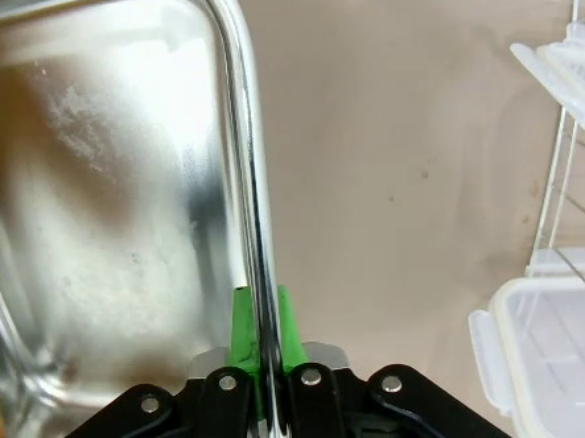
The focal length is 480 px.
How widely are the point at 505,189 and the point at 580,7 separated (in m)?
0.13

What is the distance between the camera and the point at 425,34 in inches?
10.28

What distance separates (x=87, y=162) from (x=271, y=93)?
4.72 inches

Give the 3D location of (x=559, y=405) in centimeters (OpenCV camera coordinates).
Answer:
(15.1, 10.5, 22.8)

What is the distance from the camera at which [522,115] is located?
10.93 inches

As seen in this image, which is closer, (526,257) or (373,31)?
(373,31)

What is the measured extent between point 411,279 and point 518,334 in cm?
9.1

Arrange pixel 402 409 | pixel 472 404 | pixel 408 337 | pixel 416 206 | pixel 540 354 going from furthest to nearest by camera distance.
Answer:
pixel 472 404, pixel 408 337, pixel 416 206, pixel 540 354, pixel 402 409

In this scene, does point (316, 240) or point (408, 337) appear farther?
point (408, 337)

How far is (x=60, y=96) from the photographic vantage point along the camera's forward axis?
25.1 cm

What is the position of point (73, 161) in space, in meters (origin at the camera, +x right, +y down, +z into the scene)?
(-0.134, -0.035, 0.273)

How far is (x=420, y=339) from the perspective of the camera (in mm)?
357

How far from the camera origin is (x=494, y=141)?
0.29 m

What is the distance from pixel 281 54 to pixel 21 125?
6.50 inches

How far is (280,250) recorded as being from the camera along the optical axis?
1.075ft

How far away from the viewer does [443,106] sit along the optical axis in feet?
0.92

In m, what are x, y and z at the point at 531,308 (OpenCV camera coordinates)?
(0.159, 0.059, 0.289)

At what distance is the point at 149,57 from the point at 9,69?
9.0cm

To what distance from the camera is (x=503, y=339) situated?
0.26 m

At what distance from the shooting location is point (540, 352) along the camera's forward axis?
0.853 feet

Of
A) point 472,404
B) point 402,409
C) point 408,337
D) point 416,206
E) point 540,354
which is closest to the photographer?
point 402,409

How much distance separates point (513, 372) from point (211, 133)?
0.708 feet
